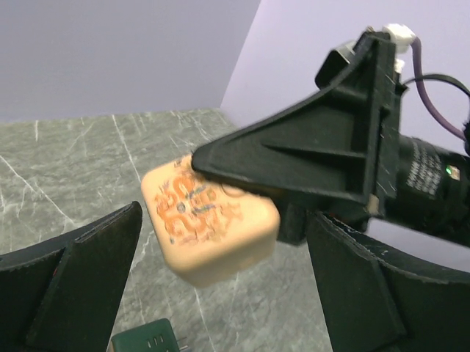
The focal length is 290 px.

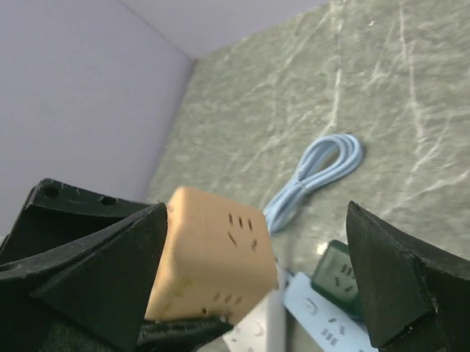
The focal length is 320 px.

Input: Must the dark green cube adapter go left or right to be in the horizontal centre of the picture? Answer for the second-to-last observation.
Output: Right
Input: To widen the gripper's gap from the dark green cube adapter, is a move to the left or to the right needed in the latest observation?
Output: Left
